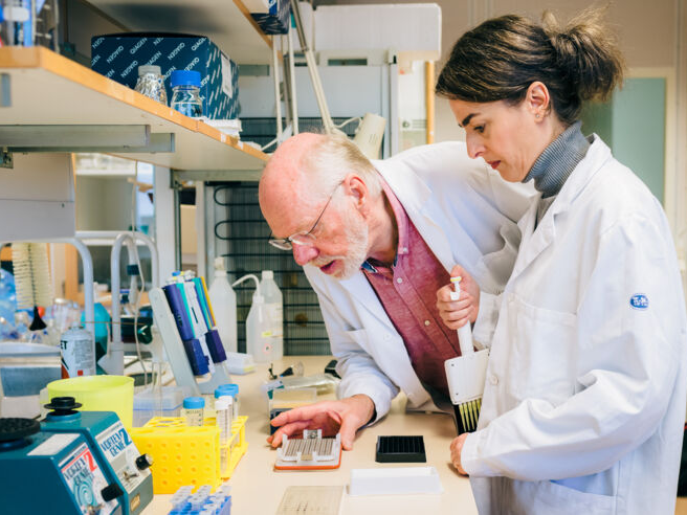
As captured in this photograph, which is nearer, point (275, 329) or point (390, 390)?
point (390, 390)

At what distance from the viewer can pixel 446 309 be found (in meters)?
1.47

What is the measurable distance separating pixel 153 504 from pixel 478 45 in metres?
1.06

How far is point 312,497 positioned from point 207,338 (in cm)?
72

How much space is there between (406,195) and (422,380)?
1.64ft

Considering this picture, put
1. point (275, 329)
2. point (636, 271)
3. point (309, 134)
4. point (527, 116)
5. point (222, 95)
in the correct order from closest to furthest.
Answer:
point (636, 271) → point (527, 116) → point (309, 134) → point (222, 95) → point (275, 329)

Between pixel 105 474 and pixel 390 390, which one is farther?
pixel 390 390

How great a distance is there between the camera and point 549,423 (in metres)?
1.17

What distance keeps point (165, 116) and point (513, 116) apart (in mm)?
666

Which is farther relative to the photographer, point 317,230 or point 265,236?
point 265,236

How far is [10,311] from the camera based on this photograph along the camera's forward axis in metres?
3.03

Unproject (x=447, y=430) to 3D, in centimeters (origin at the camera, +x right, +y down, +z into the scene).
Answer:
(24, 40, 155)

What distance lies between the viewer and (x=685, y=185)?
408 centimetres

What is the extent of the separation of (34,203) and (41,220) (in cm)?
8

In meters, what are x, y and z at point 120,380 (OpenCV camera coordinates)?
(-0.41, 0.23, 1.23)

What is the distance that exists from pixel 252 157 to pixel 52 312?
1.56 m

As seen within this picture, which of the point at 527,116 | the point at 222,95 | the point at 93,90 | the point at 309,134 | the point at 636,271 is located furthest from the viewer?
the point at 222,95

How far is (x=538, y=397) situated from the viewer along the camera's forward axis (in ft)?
4.05

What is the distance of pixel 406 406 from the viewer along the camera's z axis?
1.75 metres

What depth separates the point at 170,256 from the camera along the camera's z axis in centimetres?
241

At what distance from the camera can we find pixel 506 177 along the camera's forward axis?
55.5 inches

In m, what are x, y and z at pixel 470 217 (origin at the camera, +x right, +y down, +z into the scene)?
(0.32, -0.10, 1.71)

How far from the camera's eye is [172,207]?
240cm
